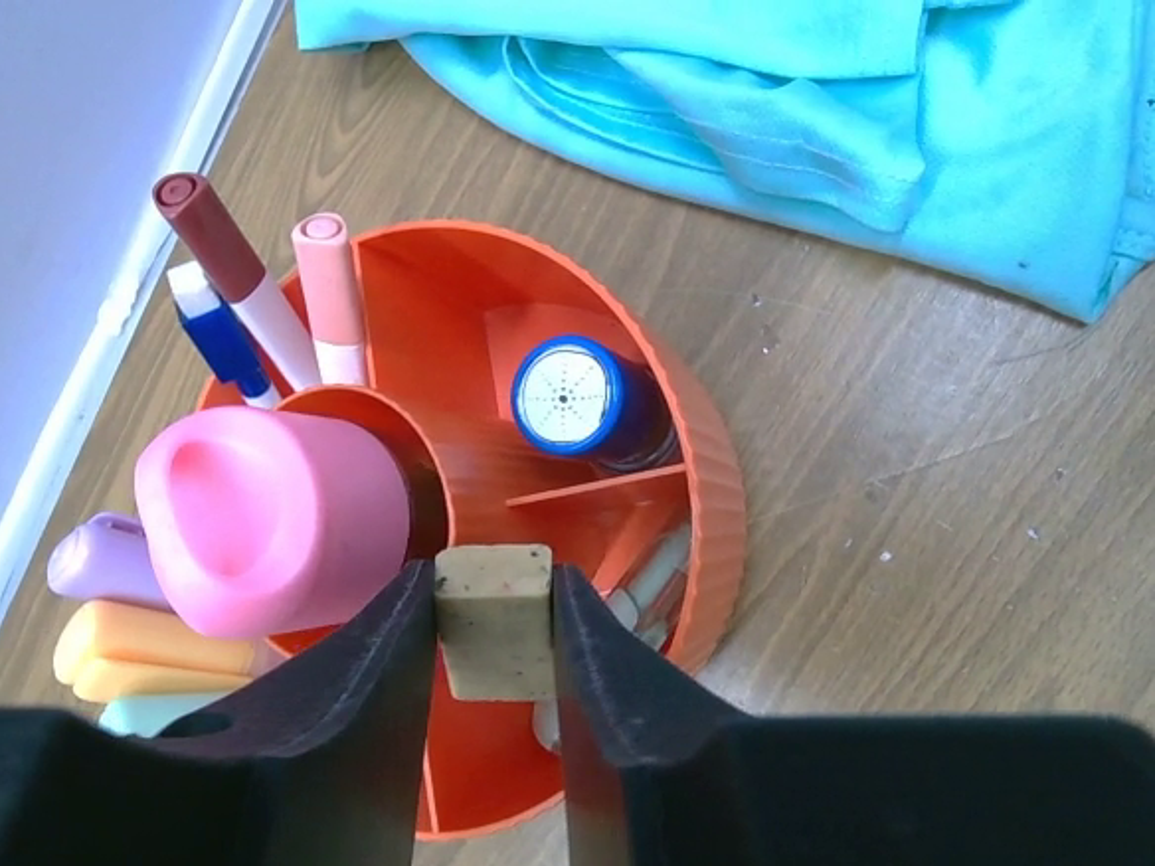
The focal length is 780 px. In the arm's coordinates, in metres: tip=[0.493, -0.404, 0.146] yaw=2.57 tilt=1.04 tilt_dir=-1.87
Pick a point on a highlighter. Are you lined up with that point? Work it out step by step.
Highlighter: pixel (321, 242)
Spot straight below the gripper: (494, 581)
Error right in the image ~ -0.037 m
Error up in the image ~ 0.071 m
Image right, in the arm's axes = (cos(yaw), sin(yaw)) = (cos(2.57), sin(2.57)) = (-0.841, 0.541)
Image up, in the arm's axes = (-sin(yaw), cos(yaw)) = (-0.541, -0.841)
Move = error right * image right + error up * image up = -0.037 * (-0.841, 0.541) + 0.071 * (-0.541, -0.841) = (-0.007, -0.080) m
New position = tip + move = (0.493, -0.404) + (-0.007, -0.080) = (0.486, -0.484) m
Length of the move = sqrt((-0.007)**2 + (-0.080)**2) = 0.080 m
Lined up (within 0.02 m)? 0.080 >= 0.02, so no
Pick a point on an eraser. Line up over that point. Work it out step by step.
Eraser: pixel (493, 592)
Spot straight below the gripper: (494, 581)
Error right in the image ~ 0.005 m
Error up in the image ~ -0.003 m
Image right, in the arm's axes = (cos(yaw), sin(yaw)) = (cos(2.57), sin(2.57)) = (-0.841, 0.541)
Image up, in the arm's axes = (-sin(yaw), cos(yaw)) = (-0.541, -0.841)
Move = error right * image right + error up * image up = 0.005 * (-0.841, 0.541) + (-0.003) * (-0.541, -0.841) = (-0.003, 0.005) m
New position = tip + move = (0.493, -0.404) + (-0.003, 0.005) = (0.490, -0.399) m
Length of the move = sqrt((-0.003)**2 + 0.005**2) = 0.006 m
Lined up to begin with (within 0.02 m)? 0.006 < 0.02, so yes
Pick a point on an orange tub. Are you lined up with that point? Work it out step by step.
Orange tub: pixel (463, 295)
Spot straight below the gripper: (494, 581)
Error right in the image ~ -0.042 m
Error up in the image ~ 0.082 m
Image right, in the arm's axes = (cos(yaw), sin(yaw)) = (cos(2.57), sin(2.57)) = (-0.841, 0.541)
Image up, in the arm's axes = (-sin(yaw), cos(yaw)) = (-0.541, -0.841)
Move = error right * image right + error up * image up = -0.042 * (-0.841, 0.541) + 0.082 * (-0.541, -0.841) = (-0.009, -0.092) m
New position = tip + move = (0.493, -0.404) + (-0.009, -0.092) = (0.484, -0.496) m
Length of the move = sqrt((-0.009)**2 + (-0.092)**2) = 0.092 m
Lined up (within 0.02 m)? 0.092 >= 0.02, so no
